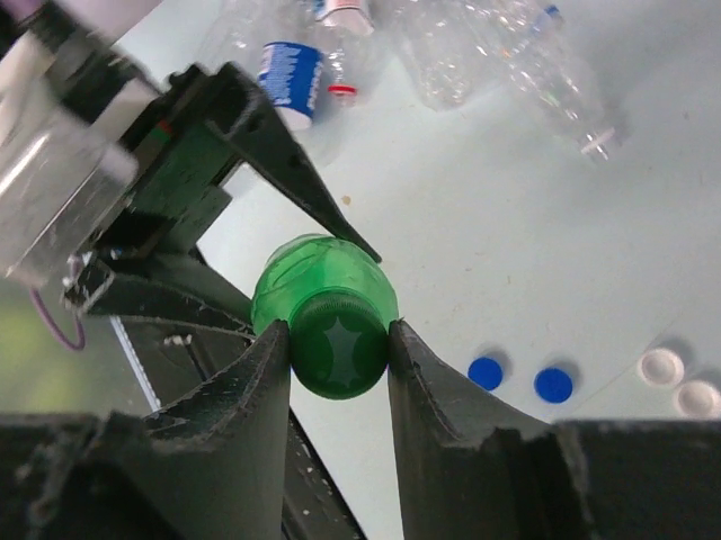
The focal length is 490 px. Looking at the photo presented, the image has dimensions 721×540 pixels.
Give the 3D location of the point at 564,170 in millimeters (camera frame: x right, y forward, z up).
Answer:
(190, 457, 93)

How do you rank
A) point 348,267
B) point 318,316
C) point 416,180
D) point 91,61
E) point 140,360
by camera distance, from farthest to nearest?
point 140,360, point 416,180, point 348,267, point 318,316, point 91,61

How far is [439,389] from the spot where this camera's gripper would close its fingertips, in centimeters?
6.3

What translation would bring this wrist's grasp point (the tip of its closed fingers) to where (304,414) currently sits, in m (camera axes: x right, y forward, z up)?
(-0.049, 0.326, -0.124)

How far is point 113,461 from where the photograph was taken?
42 millimetres

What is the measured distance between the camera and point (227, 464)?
69 millimetres

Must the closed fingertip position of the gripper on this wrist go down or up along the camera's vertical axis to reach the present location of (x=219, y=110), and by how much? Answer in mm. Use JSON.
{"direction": "up", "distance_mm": 70}

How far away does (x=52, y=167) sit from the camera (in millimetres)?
104

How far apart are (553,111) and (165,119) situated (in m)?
0.374

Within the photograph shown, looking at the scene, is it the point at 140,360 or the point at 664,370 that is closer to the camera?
the point at 664,370

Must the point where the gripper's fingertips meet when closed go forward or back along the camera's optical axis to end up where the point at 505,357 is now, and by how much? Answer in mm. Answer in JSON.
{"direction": "forward", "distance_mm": 291}

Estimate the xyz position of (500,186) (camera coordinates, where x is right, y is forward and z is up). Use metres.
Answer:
(0.134, 0.469, 0.080)

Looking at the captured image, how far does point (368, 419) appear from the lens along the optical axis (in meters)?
0.460

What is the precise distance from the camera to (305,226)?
0.511 metres

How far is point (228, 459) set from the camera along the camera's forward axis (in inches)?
2.77

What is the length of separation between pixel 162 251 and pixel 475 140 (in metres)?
0.355

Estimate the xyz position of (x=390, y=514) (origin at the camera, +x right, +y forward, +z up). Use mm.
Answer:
(27, 439, -222)

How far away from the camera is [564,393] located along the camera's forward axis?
0.415m

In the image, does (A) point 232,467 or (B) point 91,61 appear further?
(B) point 91,61

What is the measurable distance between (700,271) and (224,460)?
0.462 m

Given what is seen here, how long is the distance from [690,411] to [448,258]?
23.0 centimetres

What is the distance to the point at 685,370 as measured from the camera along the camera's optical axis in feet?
1.324

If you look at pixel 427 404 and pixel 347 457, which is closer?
pixel 427 404

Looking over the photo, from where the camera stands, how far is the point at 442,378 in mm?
96

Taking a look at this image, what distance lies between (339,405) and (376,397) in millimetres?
38

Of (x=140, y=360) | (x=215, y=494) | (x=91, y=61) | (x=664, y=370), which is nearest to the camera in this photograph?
(x=215, y=494)

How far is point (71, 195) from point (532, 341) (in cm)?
40.2
